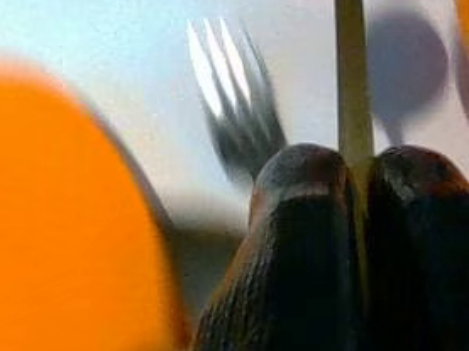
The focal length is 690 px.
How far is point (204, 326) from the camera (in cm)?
6.9
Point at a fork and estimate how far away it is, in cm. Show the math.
Pixel: (229, 68)
Edges: (204, 106), (271, 88)
Size in the image = √((271 − 204)² + (106 − 88)²) = 69 px
Real size ≈ 2.8 cm
Distance from the camera = focal length × real size / size in the image = 690 × 2.8 / 69 = 28.0 cm
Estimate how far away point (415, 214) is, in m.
0.074
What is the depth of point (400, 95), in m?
0.271
